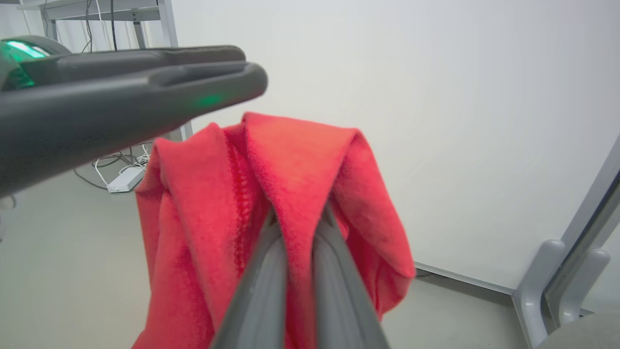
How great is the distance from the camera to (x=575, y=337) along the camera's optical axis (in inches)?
11.82

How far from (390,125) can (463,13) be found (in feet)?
0.745

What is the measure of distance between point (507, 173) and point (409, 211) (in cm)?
21.0

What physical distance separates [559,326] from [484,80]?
0.559 m

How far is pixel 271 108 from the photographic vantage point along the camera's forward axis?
64.3cm

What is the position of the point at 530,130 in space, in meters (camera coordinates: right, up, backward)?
(0.402, 0.081, -0.456)

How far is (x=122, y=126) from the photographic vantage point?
2.57 inches

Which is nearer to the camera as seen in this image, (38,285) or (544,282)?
(544,282)

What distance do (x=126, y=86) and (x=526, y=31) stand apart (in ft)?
1.853

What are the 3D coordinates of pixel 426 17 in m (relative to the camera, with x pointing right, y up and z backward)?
(0.207, 0.280, -0.446)

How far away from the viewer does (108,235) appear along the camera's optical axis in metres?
0.828

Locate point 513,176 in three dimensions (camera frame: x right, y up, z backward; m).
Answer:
(0.403, -0.004, -0.498)

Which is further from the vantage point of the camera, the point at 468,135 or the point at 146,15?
the point at 146,15

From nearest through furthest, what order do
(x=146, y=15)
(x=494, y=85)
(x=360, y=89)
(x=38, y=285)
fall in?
1. (x=494, y=85)
2. (x=360, y=89)
3. (x=38, y=285)
4. (x=146, y=15)

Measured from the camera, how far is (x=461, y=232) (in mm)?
590

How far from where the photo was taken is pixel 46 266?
2.298 feet

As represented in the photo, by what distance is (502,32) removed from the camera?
414mm

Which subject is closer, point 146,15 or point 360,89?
point 360,89

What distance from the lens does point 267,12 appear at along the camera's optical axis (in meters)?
0.548

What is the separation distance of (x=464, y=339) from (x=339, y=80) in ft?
2.139

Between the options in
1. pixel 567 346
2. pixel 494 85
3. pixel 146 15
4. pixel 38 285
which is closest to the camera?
pixel 567 346

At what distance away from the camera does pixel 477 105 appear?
18.63 inches

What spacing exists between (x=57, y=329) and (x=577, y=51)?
1.178 m
